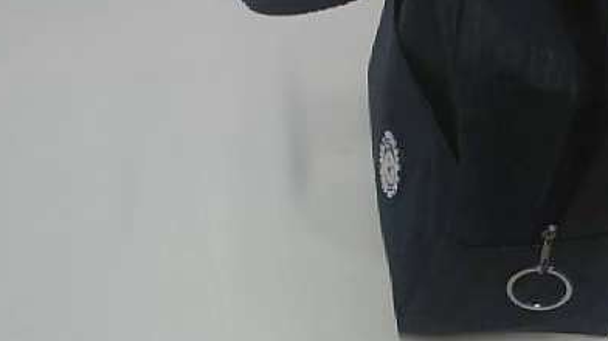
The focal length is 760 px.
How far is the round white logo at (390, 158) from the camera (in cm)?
40.9
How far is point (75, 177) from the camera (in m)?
0.47
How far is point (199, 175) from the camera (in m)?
0.48
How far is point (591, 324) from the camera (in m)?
0.42
